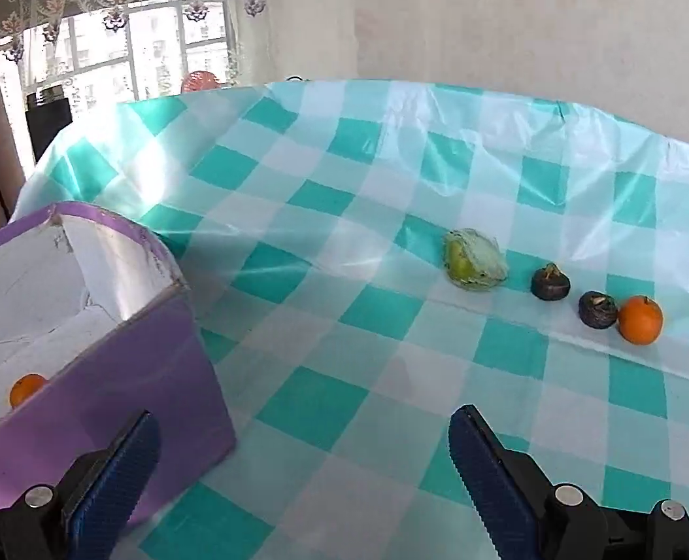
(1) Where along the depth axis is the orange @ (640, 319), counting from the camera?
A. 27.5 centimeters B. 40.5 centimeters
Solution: A
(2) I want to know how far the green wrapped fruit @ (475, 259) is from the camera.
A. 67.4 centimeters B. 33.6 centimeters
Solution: B
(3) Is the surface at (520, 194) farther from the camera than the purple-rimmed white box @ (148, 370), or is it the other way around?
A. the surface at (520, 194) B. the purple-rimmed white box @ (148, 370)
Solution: A
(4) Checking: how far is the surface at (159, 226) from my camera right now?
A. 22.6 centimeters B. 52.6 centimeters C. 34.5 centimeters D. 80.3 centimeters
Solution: C
